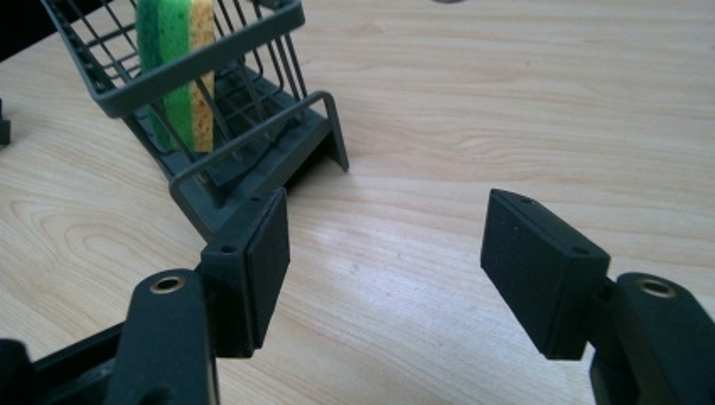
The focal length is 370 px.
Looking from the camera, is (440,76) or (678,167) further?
(440,76)

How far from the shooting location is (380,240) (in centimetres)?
19.5

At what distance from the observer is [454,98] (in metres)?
0.262

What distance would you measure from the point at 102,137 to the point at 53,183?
2.15 inches

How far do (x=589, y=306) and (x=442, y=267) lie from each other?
11.0 centimetres

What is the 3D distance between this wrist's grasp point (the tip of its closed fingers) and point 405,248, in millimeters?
80

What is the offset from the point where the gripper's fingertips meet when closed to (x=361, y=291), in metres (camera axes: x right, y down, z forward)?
(-0.006, 0.037, 0.066)

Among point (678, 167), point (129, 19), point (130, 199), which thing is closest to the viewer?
point (678, 167)

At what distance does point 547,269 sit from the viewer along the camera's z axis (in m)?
0.075

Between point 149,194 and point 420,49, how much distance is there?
0.804 feet

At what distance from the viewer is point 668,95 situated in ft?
0.746

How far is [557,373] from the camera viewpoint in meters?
0.143

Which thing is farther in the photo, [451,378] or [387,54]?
[387,54]

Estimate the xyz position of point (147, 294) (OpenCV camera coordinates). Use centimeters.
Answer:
(-3.6, 1.6, 6.2)

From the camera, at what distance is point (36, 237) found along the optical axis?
0.805ft

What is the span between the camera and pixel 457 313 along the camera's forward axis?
0.539 ft

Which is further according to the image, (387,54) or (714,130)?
(387,54)

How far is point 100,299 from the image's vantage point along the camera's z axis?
202 mm

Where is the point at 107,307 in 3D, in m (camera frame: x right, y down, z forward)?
(-0.136, 0.058, 0.198)

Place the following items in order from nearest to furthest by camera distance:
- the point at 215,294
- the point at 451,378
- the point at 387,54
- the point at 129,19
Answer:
the point at 215,294, the point at 451,378, the point at 387,54, the point at 129,19

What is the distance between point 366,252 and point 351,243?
0.010 metres

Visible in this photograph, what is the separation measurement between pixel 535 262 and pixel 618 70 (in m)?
0.248

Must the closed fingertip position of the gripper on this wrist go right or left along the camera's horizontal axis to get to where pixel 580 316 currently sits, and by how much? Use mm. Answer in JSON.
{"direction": "right", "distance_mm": 35}

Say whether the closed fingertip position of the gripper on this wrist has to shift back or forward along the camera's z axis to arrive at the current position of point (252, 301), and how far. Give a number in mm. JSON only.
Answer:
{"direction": "back", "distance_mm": 40}

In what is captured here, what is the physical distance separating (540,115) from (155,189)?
264 millimetres

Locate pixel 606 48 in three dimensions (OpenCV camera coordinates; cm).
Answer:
(18.6, -11.5, 27.2)

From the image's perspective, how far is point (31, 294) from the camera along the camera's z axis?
0.701 ft
